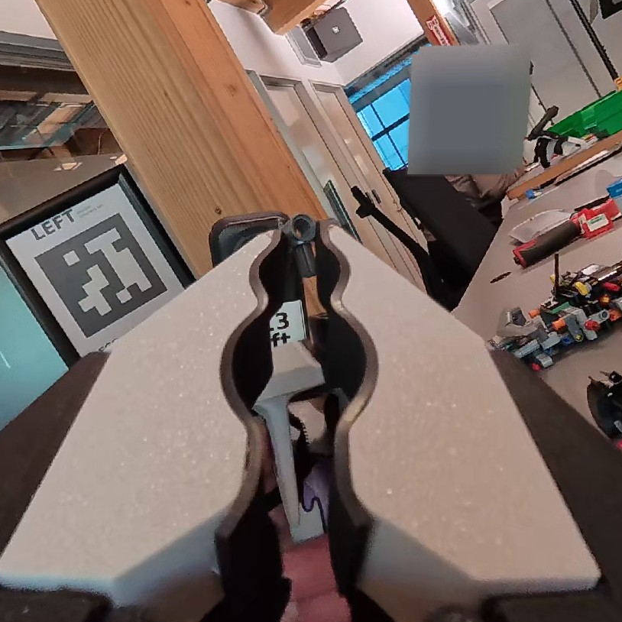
### Between point (199, 506) and point (604, 224), which is further from where the shot was taken?
point (604, 224)

### What is the direct line distance between point (601, 455) and point (604, 113) in millimeters?
about 2035 mm

### Distance from point (221, 432) to point (199, 506) in millimeters?
about 12 mm

